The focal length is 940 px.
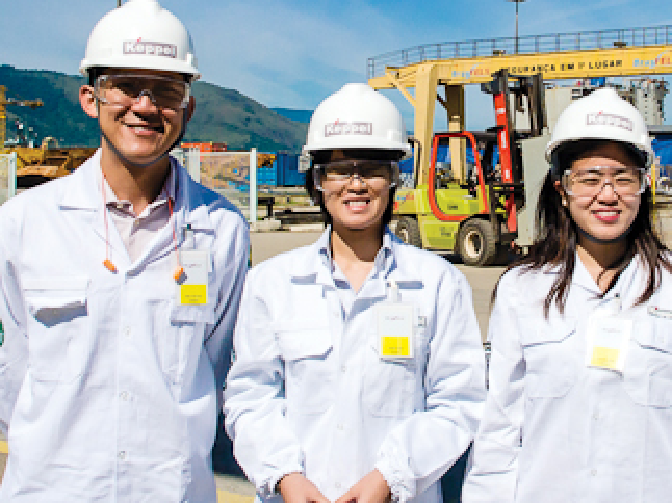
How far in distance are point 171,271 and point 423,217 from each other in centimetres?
1614

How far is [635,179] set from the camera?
7.55 ft

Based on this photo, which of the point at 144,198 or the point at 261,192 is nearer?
the point at 144,198

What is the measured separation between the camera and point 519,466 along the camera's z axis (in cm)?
235

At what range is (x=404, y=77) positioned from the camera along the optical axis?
43.3m

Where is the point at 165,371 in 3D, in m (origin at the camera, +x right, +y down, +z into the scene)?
(-0.41, 0.29, 2.51)

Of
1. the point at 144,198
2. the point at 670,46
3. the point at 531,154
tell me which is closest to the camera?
the point at 144,198

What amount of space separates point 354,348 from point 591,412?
62cm

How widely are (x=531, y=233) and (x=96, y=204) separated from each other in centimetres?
1512

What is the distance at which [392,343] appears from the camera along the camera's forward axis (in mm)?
2413

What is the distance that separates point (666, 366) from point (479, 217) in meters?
15.6

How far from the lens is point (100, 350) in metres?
2.50

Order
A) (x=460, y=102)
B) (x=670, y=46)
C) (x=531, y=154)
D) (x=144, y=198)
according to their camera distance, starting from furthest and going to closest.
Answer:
(x=460, y=102), (x=670, y=46), (x=531, y=154), (x=144, y=198)

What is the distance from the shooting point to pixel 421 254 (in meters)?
2.61

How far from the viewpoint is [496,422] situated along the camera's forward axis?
2.34 m

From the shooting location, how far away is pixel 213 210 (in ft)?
9.03

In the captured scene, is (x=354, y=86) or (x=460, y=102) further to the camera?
(x=460, y=102)

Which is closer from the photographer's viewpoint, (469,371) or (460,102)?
(469,371)

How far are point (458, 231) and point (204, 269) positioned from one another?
15.5 metres

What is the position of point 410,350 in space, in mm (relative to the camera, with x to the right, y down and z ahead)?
(196, 247, 2416)

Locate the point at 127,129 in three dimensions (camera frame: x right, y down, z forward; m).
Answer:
(-0.54, -0.33, 2.61)

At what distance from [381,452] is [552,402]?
43 cm

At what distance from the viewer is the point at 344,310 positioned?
8.12 feet
